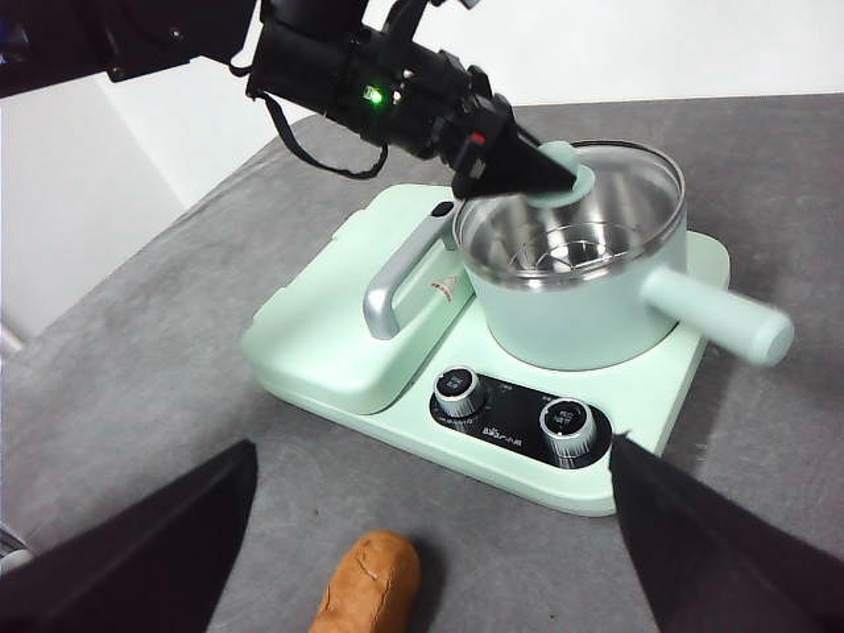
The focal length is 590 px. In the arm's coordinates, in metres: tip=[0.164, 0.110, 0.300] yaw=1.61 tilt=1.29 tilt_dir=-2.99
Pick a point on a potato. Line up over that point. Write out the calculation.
Potato: at (369, 588)
Where the gripper would land: below the image
Offset right in the image ≈ -0.124 m
Offset up in the image ≈ 0.103 m
Image right, in the arm's axes = (cos(yaw), sin(yaw)) = (cos(1.61), sin(1.61)) = (-0.039, 0.999)
Image up, in the arm's axes = (-sin(yaw), cos(yaw)) = (-0.999, -0.039)
Move = offset right × image right + offset up × image up = -0.124 × (-0.039, 0.999) + 0.103 × (-0.999, -0.039) = (-0.098, -0.128) m
Target = tip + move = (0.164, 0.110) + (-0.098, -0.128) = (0.066, -0.018) m
Distance to move = √((-0.098)² + (-0.128)²) = 0.161 m
Already lined up (within 0.02 m)? 0.161 ≥ 0.02, so no
